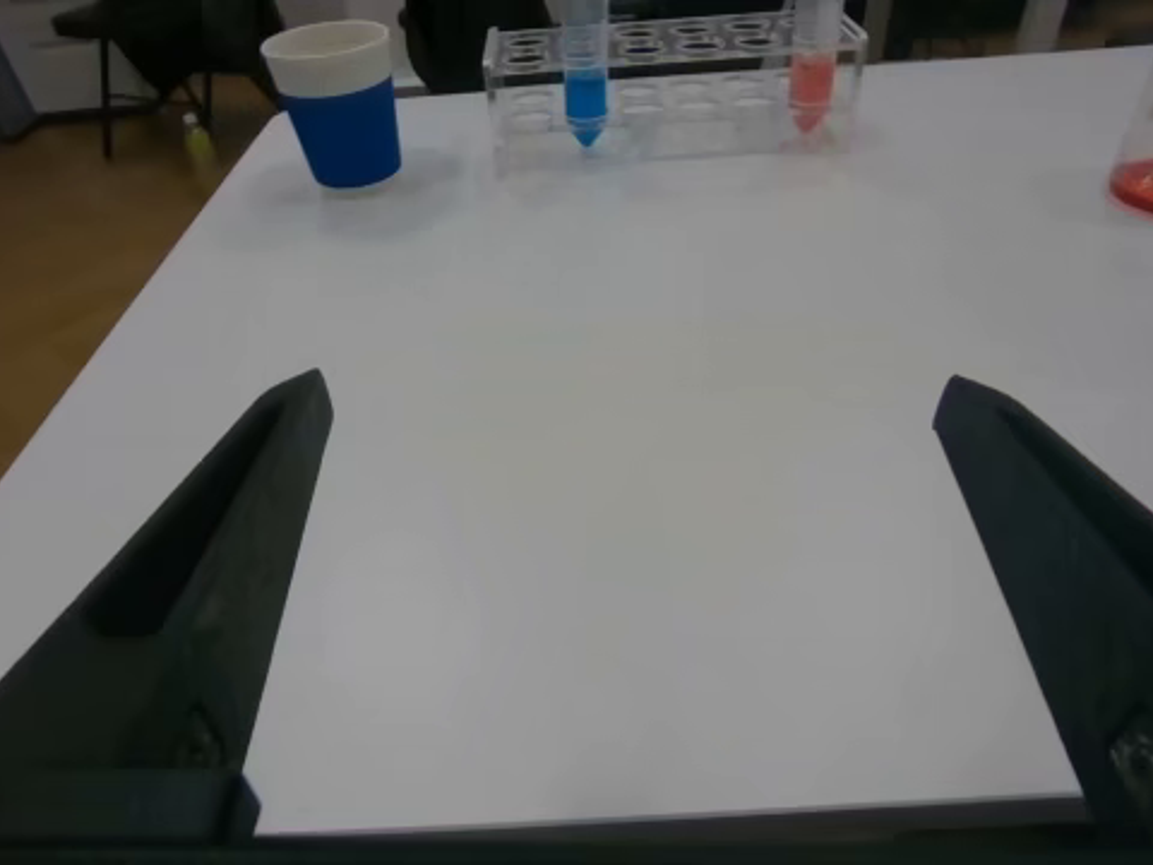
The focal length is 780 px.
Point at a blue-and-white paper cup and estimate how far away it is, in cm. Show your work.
Position in the image: (327, 58)
Edges: (290, 110), (393, 100)
Size in the image = sqrt((393 - 290)^2 + (110 - 100)^2) = 103 px
True size ≈ 6.2 cm
Depth = focal length * true size / size in the image = 780 * 6.2 / 103 = 47.0 cm
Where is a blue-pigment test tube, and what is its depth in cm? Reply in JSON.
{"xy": [582, 46], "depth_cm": 47.9}
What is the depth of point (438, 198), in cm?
50.0
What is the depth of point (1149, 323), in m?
0.36
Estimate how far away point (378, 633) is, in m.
0.26
